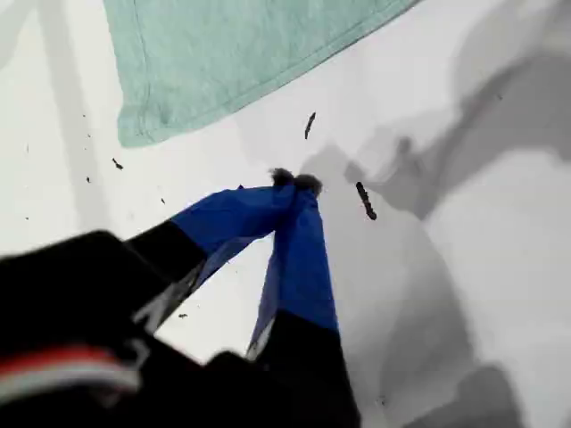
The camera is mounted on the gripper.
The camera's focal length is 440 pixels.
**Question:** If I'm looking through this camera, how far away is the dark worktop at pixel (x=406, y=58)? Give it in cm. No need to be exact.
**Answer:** I can't find the dark worktop in this picture.

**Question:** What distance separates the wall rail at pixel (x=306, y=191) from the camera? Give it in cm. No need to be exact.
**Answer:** I can't answer that: there isn't a wall rail in the photo.

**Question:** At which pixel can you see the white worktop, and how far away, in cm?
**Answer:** (x=500, y=295), 14 centimetres

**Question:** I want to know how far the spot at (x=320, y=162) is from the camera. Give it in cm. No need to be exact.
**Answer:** about 17 centimetres

